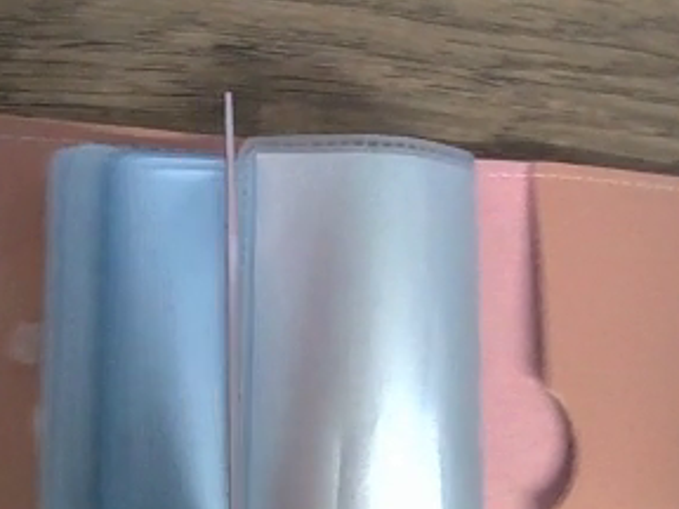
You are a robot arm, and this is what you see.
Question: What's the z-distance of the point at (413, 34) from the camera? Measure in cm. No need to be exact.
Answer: 18 centimeters

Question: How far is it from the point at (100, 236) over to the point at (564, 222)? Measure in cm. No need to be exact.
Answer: 9 centimeters

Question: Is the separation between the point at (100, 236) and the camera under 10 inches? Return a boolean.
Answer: True

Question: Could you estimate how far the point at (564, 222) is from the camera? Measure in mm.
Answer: 176 millimeters

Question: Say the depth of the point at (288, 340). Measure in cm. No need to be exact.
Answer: 13 centimeters

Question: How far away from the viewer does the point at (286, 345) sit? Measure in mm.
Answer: 134 millimeters

